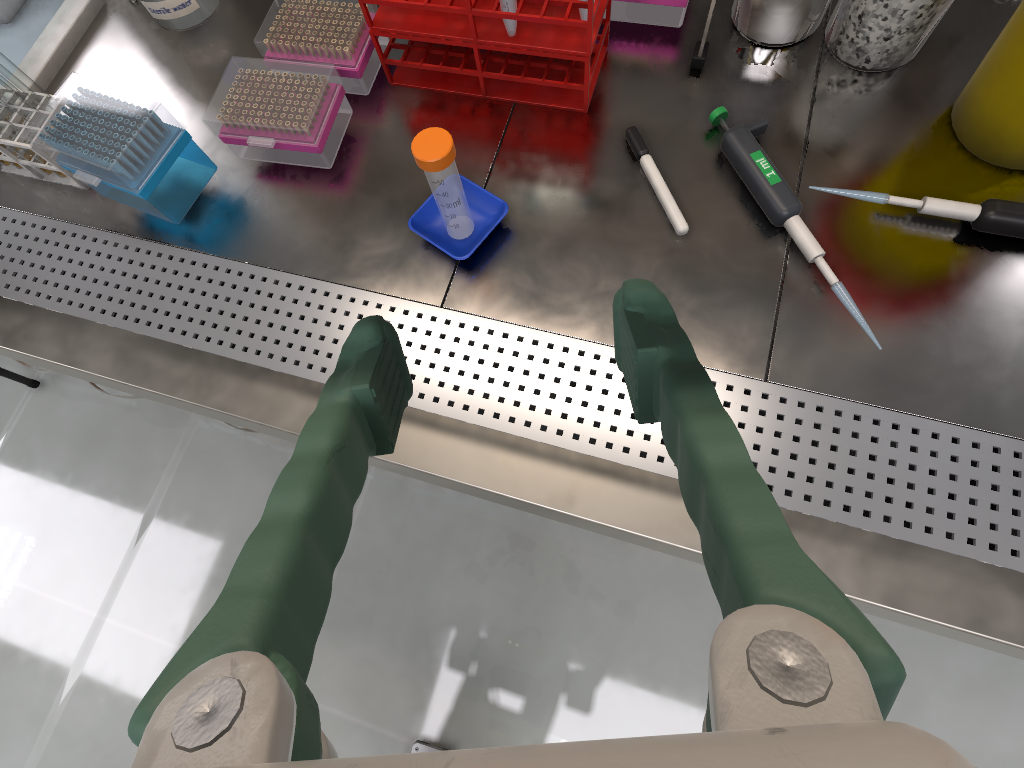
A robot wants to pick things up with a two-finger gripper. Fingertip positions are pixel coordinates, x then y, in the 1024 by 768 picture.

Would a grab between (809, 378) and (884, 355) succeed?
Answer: No

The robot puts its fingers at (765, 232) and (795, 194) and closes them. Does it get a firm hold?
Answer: Yes

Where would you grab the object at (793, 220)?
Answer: [[742, 220], [810, 203]]

